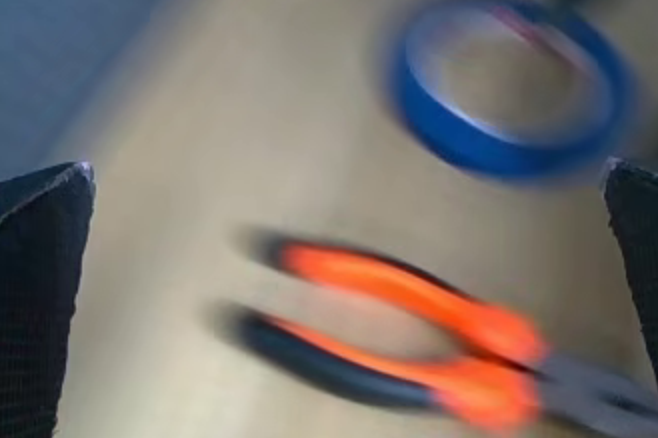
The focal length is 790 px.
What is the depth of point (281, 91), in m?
0.361
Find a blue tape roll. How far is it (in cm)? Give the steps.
Pixel: (467, 143)
Edge pixels: (394, 49), (627, 127)
Size in the image = √((627 - 394)² + (127 - 49)²) = 246 px
Actual size ≈ 10.7 cm
Depth = focal length · actual size / size in the image = 790 · 10.7 / 246 = 34.4 cm
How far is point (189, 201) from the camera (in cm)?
32.3
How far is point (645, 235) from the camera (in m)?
0.094
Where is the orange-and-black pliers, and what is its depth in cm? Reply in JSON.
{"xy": [511, 379], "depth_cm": 26.5}
